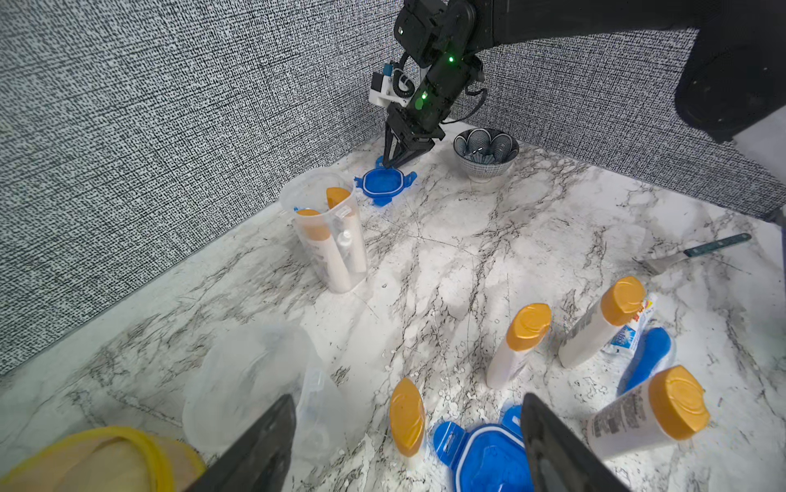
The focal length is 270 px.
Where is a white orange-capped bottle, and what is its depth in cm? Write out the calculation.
Pixel: (407, 411)
Edges: (390, 423), (425, 423)
Apparent size = 425 - 390 = 35 px
Actual size ~ 2.2 cm
Distance = focal length * actual size / apparent size = 270 * 2.2 / 35 = 17.0 cm
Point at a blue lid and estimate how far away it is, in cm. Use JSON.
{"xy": [380, 183], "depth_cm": 49.4}
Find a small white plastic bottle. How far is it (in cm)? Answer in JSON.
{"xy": [528, 329], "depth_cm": 20.9}
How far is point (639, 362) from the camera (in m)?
0.299
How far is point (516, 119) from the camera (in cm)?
64.7
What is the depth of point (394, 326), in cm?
33.6
